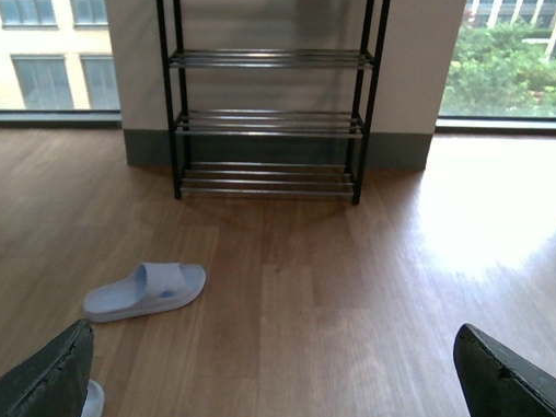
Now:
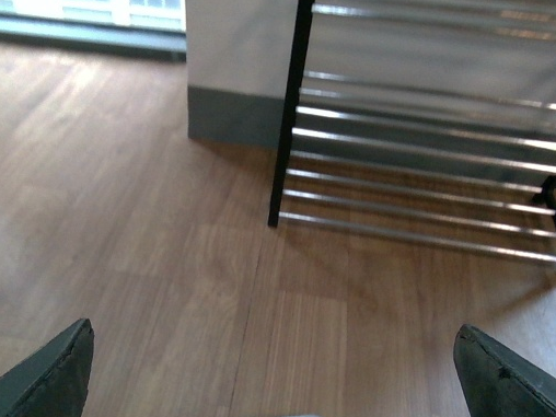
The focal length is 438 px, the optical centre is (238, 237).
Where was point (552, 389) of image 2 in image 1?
on the gripper
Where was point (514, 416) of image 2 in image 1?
on the gripper
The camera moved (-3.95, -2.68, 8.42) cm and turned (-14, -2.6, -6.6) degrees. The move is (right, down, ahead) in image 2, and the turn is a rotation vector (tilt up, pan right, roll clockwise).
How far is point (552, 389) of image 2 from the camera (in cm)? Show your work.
In image 1: it moves with the camera, so can't triangulate
Estimated depth ≈ 7.5 cm
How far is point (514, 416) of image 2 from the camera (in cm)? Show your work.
In image 1: it moves with the camera, so can't triangulate
Estimated depth ≈ 7.9 cm
